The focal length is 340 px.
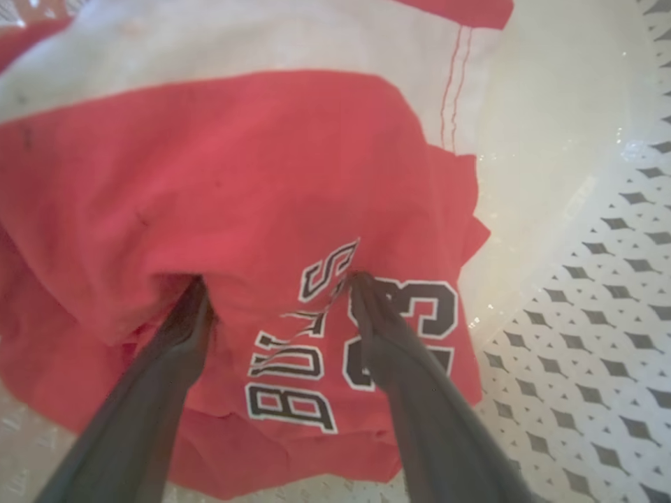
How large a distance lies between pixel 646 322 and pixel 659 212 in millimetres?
49

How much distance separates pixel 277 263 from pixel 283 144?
0.026m

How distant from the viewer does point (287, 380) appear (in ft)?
0.338

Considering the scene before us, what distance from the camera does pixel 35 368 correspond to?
0.098 metres

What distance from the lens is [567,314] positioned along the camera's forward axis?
0.156 metres

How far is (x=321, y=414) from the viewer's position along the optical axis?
10.8cm

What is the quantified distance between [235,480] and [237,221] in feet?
0.352

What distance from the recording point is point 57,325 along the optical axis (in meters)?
0.095

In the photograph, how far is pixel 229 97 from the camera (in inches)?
2.80

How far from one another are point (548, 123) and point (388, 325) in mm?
127

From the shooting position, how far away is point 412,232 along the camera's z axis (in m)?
0.094

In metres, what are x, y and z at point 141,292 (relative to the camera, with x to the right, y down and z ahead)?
(-0.047, 0.010, 0.079)

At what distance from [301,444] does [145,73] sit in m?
0.125

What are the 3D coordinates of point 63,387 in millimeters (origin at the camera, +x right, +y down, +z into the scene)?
(-88, 45, 101)

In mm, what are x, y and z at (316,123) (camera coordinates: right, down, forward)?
(-4, -29, 76)

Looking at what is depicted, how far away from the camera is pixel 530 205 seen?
0.162 m

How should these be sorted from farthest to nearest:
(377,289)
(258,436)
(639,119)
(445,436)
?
(639,119) → (258,436) → (377,289) → (445,436)

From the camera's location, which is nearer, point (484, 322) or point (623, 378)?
point (623, 378)

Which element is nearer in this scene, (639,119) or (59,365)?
(59,365)

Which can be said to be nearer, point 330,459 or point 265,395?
point 265,395

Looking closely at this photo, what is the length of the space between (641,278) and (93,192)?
0.192 metres

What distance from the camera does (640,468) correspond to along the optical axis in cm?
11.4

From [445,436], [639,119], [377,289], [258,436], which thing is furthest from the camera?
[639,119]
